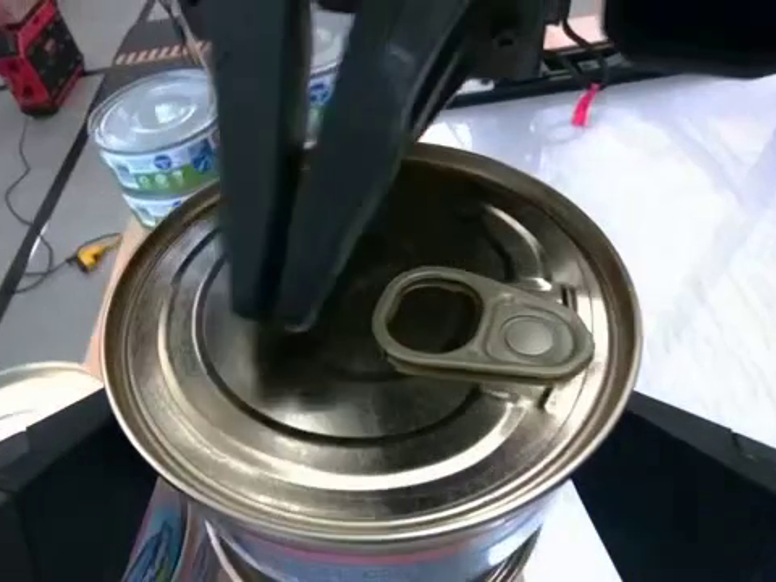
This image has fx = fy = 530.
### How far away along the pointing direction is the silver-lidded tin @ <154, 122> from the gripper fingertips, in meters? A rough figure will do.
0.21 m

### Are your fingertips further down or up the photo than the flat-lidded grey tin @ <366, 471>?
Up

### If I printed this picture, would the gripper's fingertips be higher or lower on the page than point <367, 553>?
Higher

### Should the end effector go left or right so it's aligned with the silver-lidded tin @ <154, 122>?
Left

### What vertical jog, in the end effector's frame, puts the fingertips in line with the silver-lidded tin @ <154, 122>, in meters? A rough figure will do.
0.05 m up

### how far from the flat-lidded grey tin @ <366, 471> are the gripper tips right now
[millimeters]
36 mm

